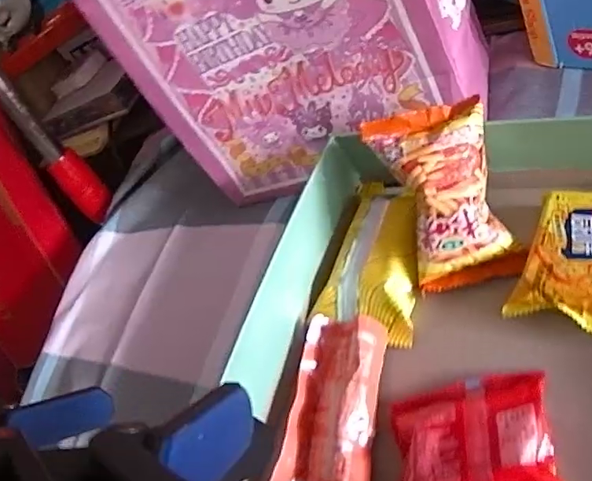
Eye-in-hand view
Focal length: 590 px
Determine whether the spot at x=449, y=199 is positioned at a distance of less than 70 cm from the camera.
yes
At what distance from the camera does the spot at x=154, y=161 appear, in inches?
About 23.7 in.
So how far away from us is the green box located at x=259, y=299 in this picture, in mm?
Depth: 324 mm.
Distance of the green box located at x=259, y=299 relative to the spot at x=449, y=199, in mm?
Approximately 117 mm.
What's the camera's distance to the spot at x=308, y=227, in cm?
Around 35.9 cm.
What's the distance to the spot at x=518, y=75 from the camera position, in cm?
Close to 41.7 cm.
